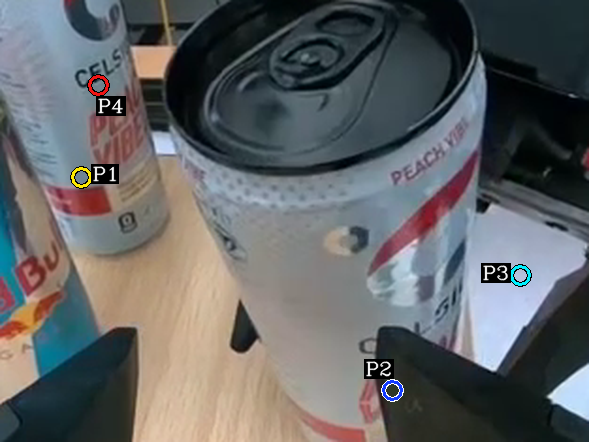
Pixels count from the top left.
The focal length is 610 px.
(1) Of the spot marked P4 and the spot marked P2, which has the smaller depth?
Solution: The spot marked P2
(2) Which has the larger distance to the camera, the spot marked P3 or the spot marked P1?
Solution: The spot marked P3
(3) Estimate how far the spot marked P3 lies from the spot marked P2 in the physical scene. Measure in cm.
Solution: About 39.0 cm
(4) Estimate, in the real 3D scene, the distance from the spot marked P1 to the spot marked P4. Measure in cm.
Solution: About 4.4 cm
